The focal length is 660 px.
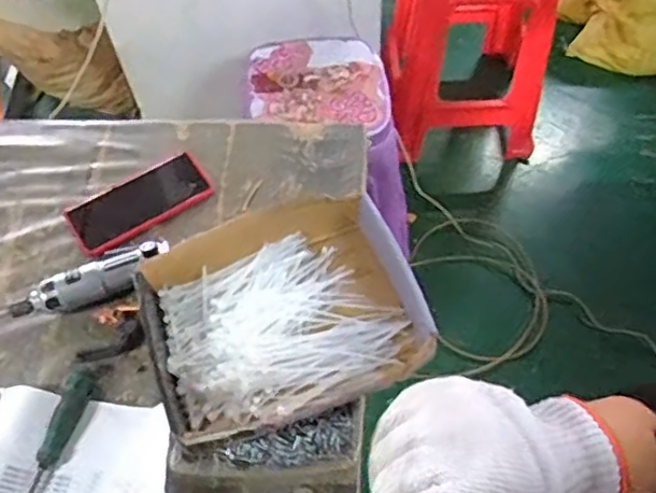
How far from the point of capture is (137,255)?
0.717m

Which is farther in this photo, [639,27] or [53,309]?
[639,27]

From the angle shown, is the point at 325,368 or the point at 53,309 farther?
the point at 53,309

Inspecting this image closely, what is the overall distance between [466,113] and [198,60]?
2.312ft

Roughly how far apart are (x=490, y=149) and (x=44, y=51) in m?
1.200

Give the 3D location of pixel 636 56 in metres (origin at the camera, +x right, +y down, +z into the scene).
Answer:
(0.993, -0.612, 2.126)

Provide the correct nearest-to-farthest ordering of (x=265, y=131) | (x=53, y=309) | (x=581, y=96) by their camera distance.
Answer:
(x=53, y=309) → (x=265, y=131) → (x=581, y=96)

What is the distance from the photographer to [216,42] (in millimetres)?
1575

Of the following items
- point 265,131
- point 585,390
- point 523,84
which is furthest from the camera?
point 523,84

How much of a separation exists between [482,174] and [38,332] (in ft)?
4.594

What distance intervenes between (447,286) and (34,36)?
1.181 meters

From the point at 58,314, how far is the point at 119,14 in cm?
99.3

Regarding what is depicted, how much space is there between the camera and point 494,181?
6.117 ft

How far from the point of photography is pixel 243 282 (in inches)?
25.99

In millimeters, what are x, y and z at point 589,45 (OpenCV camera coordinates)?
(860, -658, 2165)

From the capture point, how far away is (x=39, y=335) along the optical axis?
0.712 meters

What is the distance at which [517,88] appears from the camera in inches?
67.79

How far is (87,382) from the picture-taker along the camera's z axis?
2.197ft

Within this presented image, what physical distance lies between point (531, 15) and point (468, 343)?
0.834 meters

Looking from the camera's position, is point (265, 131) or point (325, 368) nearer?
point (325, 368)

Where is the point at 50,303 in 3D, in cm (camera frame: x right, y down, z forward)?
(-29.6, 6.0, 70.2)

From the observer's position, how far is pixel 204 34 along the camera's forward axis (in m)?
1.552

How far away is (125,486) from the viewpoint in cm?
61.2
